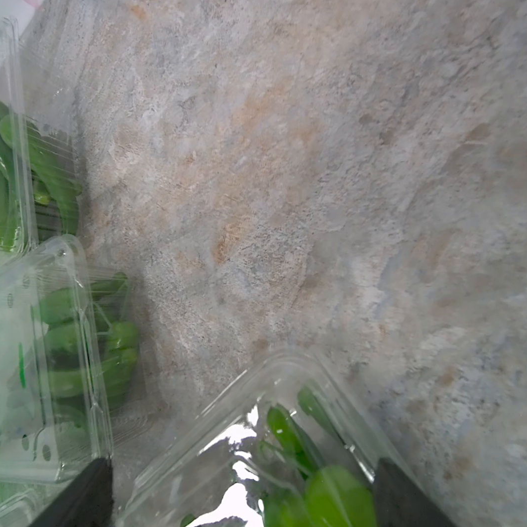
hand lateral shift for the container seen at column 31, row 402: Left by 4.7in.
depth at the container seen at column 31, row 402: 7.2in.
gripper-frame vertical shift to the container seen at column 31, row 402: Down by 1.9in.
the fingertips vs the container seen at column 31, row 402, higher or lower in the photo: Lower.
